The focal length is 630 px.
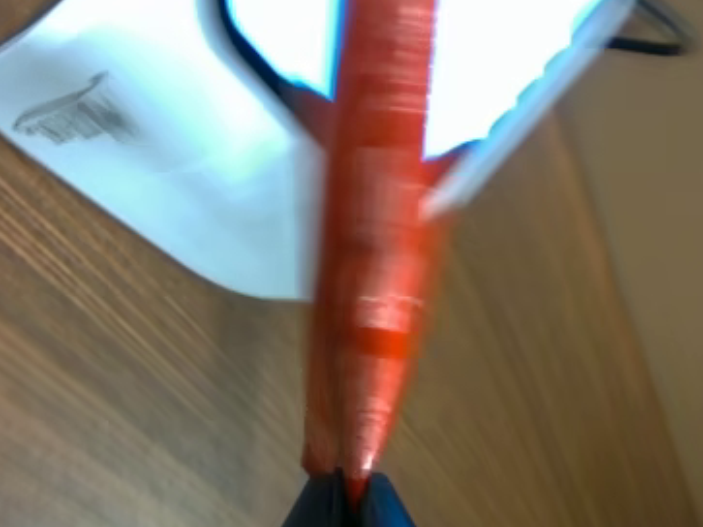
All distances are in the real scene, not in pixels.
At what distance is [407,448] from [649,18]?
0.656 ft

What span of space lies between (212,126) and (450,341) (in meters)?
0.185

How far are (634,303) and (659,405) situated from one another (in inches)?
4.62

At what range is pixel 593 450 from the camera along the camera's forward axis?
396 millimetres

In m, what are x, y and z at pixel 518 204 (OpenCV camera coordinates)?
(0.079, -0.028, 0.299)

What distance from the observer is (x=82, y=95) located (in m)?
0.113

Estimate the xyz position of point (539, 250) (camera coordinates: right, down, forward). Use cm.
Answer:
(9.5, -0.6, 31.9)

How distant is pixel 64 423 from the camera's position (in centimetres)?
16.4

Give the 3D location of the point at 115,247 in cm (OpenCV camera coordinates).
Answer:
(-6.3, -0.4, 16.7)

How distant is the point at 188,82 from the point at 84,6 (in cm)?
2.0

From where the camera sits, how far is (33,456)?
0.523 ft

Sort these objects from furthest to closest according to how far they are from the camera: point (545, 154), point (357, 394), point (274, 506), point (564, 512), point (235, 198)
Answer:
point (564, 512) > point (545, 154) > point (274, 506) > point (235, 198) > point (357, 394)

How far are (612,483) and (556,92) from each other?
27.5cm

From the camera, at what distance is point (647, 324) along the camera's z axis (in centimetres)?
40.7

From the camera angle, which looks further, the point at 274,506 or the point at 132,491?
the point at 274,506

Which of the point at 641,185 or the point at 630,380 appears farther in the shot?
the point at 630,380

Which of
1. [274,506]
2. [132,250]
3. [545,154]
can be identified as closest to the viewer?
[132,250]

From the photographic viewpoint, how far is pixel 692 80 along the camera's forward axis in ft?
0.850

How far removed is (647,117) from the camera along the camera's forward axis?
28.6cm

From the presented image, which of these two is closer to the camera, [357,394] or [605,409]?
[357,394]

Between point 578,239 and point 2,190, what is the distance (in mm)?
286

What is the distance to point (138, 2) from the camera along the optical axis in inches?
4.04

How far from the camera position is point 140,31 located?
10.4cm
